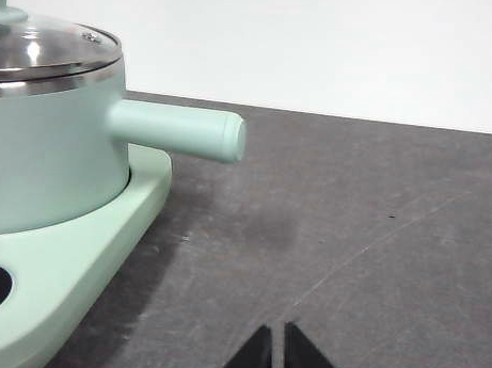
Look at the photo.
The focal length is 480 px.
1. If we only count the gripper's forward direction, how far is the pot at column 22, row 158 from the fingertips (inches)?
Roughly 6.2 in
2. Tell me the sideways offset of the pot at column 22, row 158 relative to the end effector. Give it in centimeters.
14.0 cm left
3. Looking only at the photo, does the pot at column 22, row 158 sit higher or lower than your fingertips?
Higher
